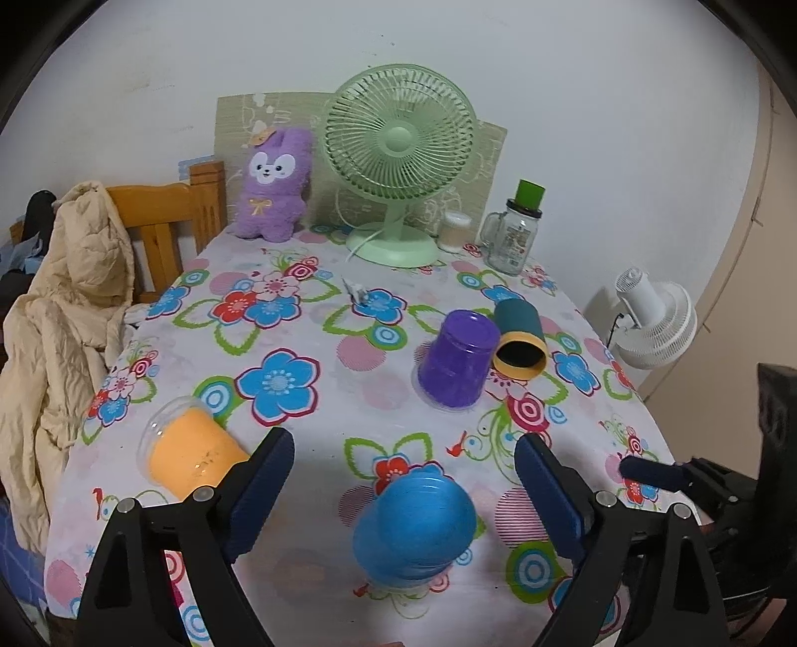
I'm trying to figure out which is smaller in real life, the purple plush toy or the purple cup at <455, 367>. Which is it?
The purple cup.
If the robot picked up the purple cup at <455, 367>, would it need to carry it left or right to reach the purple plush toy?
Left.
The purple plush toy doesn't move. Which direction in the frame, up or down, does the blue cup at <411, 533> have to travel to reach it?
Up.
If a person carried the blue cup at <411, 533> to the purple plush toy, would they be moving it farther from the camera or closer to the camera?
Farther.
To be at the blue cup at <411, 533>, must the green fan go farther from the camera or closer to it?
Closer.
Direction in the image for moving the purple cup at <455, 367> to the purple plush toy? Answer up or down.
Up.
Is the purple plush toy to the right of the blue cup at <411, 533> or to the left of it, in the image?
Left.
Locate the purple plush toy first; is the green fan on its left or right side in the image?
Right.
